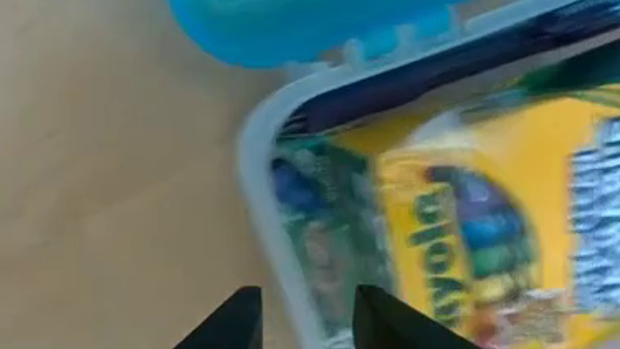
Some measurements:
As seen from the camera, a string stretched from the gripper to the dark pen at column 500, row 40 would run in which direction, left or right?
Answer: Right.
If you had to nudge the dark pen at column 500, row 40 out of the gripper's reach, which direction, right or left, in the camera frame would you nudge it?
Answer: Right.
